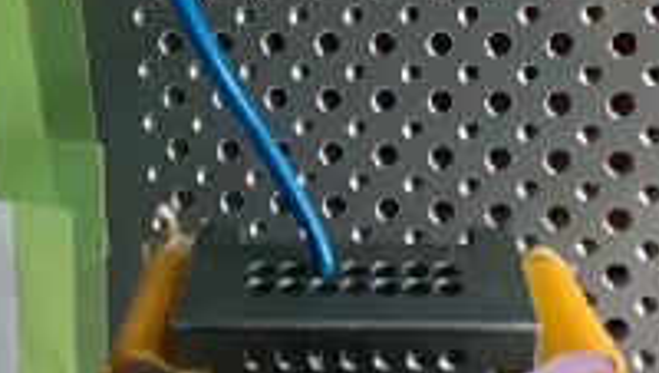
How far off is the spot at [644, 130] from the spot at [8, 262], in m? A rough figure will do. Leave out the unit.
0.26

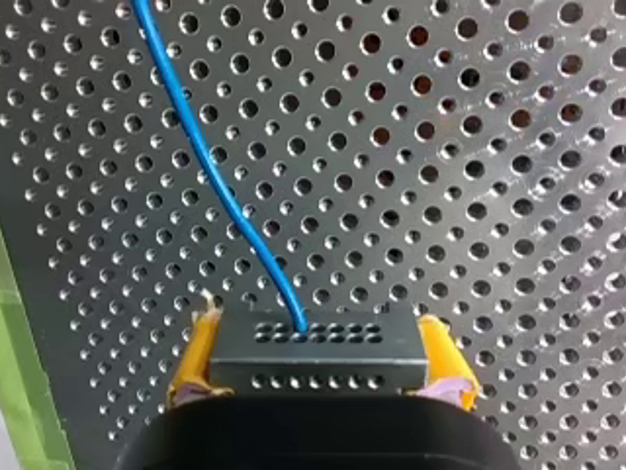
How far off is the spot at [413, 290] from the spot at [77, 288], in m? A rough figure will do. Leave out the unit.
0.19

